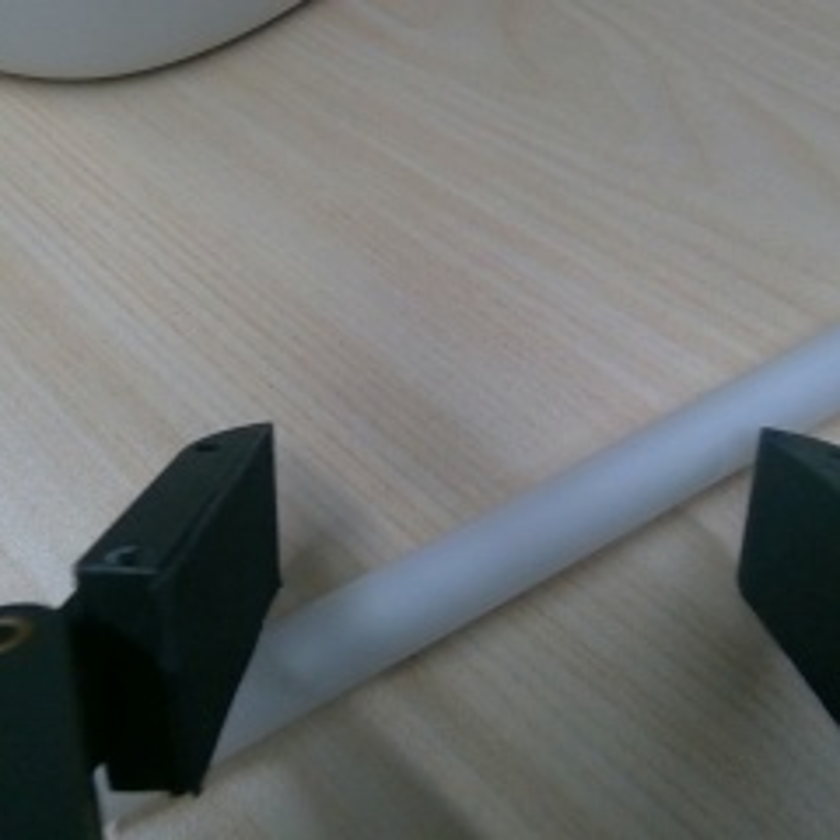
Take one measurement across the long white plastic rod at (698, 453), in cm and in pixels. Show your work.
Physical size ≈ 1.1 cm
Edge pixels: (676, 413), (713, 481)
Size in pixels = √((713 - 676)² + (481 - 413)²) = 77 px
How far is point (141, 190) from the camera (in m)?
0.14
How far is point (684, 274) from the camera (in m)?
0.13
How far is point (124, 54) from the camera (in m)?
0.14
